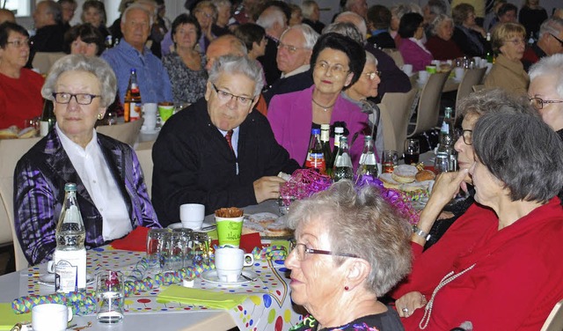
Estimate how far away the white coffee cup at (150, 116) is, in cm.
560.5
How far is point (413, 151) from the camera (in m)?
4.594
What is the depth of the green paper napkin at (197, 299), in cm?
250.2
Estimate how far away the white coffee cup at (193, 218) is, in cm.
316.8
